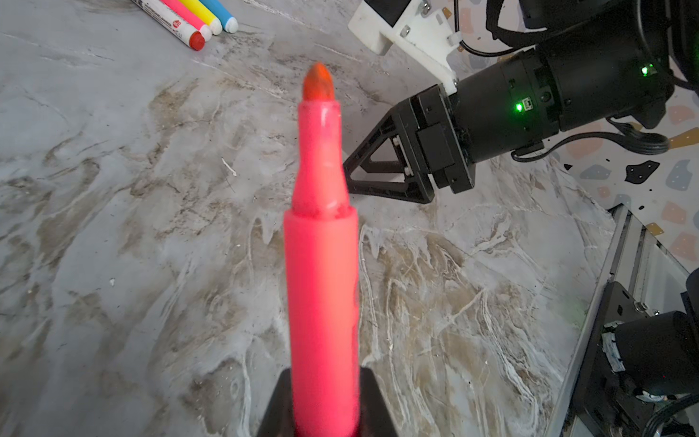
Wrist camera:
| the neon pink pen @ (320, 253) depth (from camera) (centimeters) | 6 |
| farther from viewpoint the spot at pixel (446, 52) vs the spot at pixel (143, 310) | spot at pixel (446, 52) |
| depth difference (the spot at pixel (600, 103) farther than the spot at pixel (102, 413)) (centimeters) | 4 |
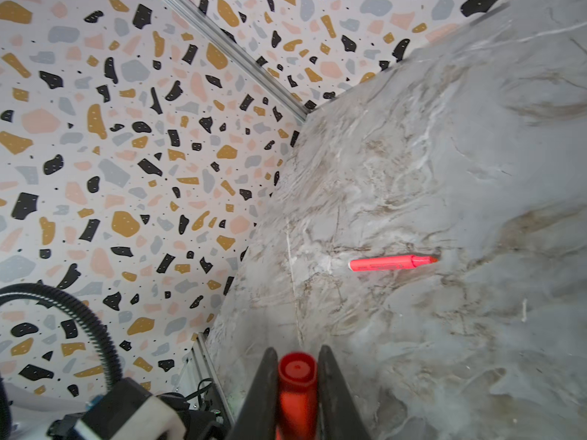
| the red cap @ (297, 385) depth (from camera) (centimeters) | 7 |
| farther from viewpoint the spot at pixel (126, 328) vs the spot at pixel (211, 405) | spot at pixel (126, 328) |
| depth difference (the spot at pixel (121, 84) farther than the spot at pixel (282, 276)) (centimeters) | 11 |
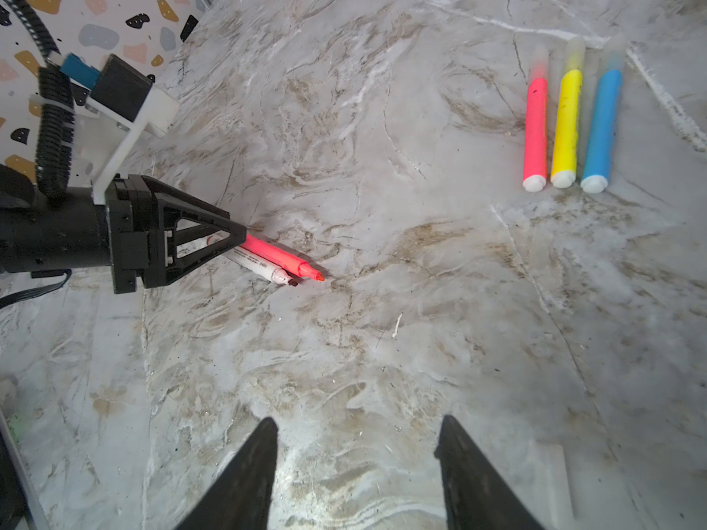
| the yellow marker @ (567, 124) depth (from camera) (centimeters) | 22 |
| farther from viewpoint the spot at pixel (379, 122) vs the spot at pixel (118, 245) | spot at pixel (379, 122) |
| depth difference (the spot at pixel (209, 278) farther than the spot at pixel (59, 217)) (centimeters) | 13 |
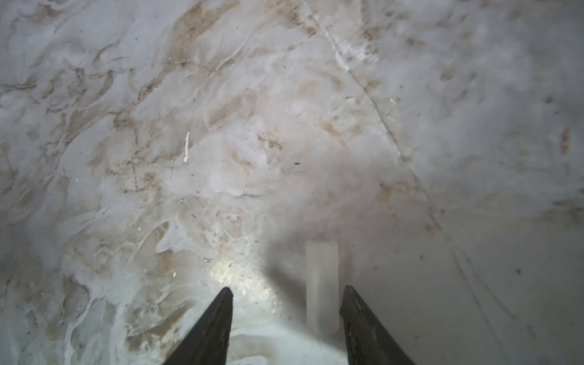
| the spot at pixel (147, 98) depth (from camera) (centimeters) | 14 |
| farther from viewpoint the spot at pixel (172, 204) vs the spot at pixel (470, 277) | spot at pixel (172, 204) |
